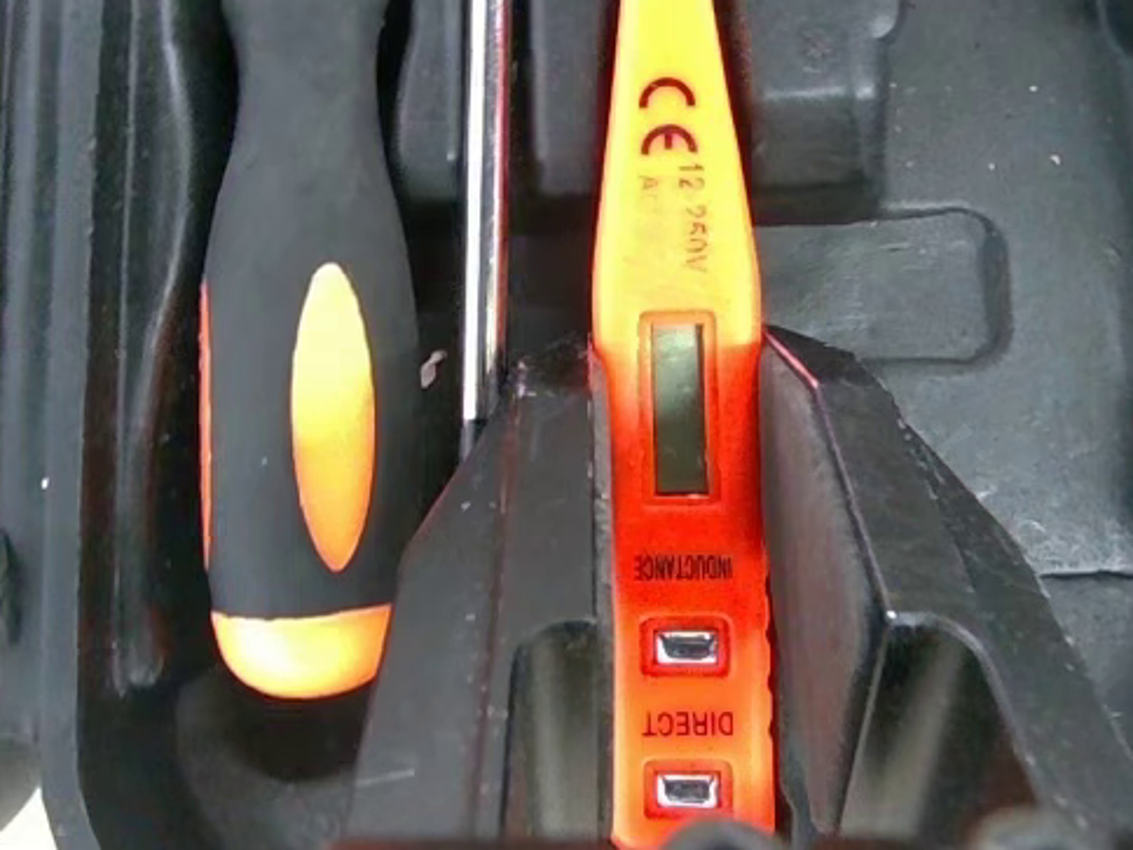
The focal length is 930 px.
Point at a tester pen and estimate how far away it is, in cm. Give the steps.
Pixel: (665, 218)
Edge pixels: (594, 315), (760, 310)
Span in the image = √((760 − 594)² + (315 − 310)²) = 166 px
Real span ≈ 1.6 cm
Depth = focal length × real span / span in the image = 930 × 1.6 / 166 = 9.0 cm
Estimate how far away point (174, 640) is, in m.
0.099
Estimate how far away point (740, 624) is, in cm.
9.0
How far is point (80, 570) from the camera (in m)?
0.093
